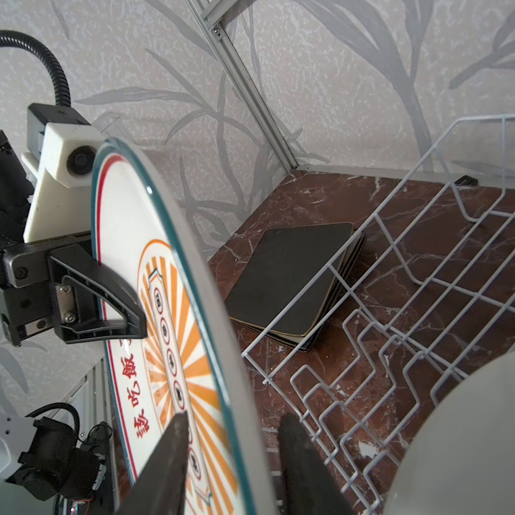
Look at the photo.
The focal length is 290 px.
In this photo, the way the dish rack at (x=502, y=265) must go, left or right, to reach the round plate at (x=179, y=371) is left.
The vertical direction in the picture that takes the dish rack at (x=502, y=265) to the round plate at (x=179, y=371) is down.
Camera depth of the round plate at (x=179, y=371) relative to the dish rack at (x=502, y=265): closer.
